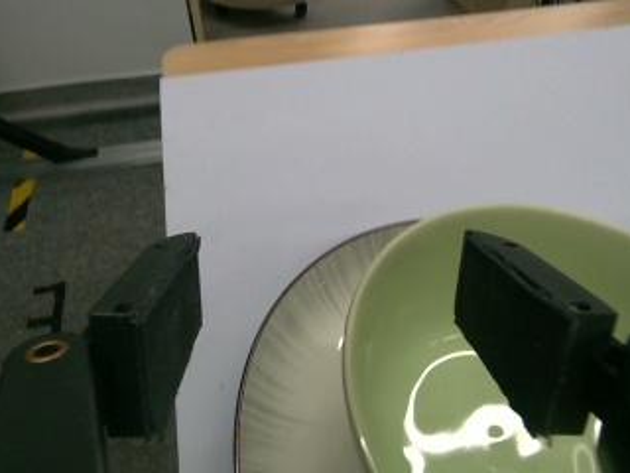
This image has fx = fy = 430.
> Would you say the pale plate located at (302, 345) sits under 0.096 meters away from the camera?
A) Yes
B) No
B
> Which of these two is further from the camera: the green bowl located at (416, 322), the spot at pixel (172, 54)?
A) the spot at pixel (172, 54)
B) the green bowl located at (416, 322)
A
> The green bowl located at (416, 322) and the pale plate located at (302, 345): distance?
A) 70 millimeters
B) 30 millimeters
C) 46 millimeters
C
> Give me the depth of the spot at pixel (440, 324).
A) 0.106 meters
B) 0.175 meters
B
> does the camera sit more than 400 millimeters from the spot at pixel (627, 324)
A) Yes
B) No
B
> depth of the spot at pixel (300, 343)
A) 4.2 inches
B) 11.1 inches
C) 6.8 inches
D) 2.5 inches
C
